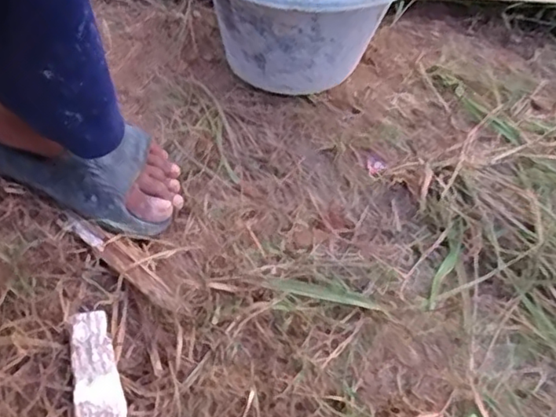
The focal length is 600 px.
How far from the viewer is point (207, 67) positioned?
0.742 m

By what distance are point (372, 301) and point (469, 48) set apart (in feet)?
1.307

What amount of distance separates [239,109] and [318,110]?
0.298ft

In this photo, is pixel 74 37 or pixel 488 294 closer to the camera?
pixel 74 37

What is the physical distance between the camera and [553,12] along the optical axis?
834 millimetres

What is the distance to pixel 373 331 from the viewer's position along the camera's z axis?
566 mm

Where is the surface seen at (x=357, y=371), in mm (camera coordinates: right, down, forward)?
(66, 142, 544)

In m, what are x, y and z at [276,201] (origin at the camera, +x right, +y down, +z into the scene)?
(-0.005, -0.008, 0.643)

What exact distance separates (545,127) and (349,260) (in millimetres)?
280

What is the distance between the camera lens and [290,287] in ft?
1.891

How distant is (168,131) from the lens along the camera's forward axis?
2.198 ft

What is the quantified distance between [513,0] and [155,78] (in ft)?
1.535

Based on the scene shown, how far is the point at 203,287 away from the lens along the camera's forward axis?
565 millimetres

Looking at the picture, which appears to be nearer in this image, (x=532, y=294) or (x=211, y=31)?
(x=532, y=294)

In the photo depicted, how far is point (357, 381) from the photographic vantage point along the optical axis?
53.3 cm

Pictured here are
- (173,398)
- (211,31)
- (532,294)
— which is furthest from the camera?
(211,31)

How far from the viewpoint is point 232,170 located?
2.147ft

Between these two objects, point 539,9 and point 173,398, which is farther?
point 539,9

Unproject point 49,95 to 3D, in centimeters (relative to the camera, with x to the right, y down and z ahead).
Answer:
(-17.5, -8.6, 43.7)

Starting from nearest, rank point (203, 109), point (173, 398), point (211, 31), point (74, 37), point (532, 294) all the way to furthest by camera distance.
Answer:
point (74, 37) < point (173, 398) < point (532, 294) < point (203, 109) < point (211, 31)

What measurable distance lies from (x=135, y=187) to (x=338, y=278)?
21.7cm

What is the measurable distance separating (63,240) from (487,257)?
0.411 metres

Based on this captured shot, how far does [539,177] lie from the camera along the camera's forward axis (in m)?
0.663
